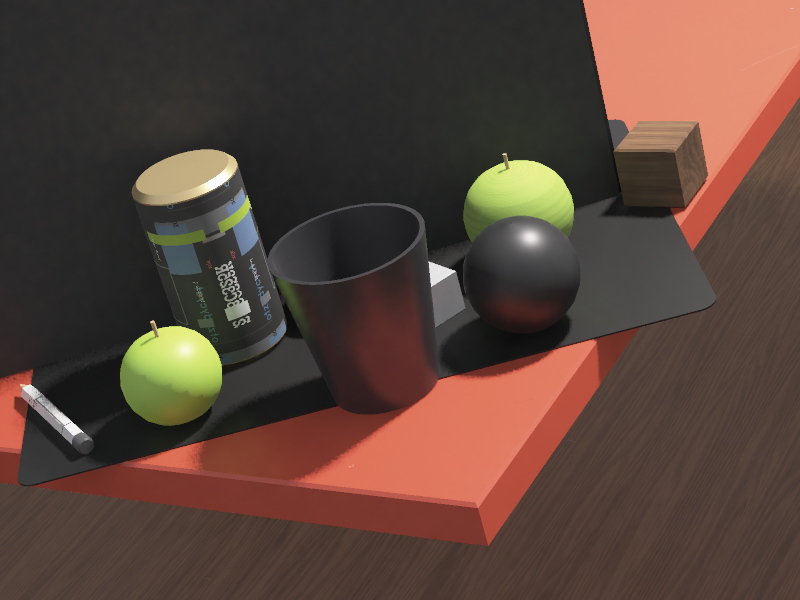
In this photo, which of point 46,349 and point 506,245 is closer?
point 506,245

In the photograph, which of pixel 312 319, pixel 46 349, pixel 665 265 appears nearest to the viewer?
pixel 312 319

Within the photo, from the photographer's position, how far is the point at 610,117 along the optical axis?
136.4cm

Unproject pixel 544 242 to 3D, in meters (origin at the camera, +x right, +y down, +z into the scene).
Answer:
(0.083, -0.033, 1.092)

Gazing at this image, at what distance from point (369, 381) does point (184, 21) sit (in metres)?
0.254

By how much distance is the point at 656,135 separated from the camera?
121.9cm

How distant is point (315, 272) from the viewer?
3.654 feet

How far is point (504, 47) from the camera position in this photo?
1.194 m

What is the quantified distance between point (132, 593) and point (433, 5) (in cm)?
145.7

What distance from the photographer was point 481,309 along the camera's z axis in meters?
1.105

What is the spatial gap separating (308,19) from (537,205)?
180 millimetres

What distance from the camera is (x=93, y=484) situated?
113.8cm

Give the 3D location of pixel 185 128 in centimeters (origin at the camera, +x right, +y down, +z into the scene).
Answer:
(-13.3, -10.6, 118.5)

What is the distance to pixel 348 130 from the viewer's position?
120.3 centimetres

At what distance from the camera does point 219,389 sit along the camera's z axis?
1.128 m

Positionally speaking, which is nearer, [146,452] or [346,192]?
[146,452]

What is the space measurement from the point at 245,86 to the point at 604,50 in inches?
15.45
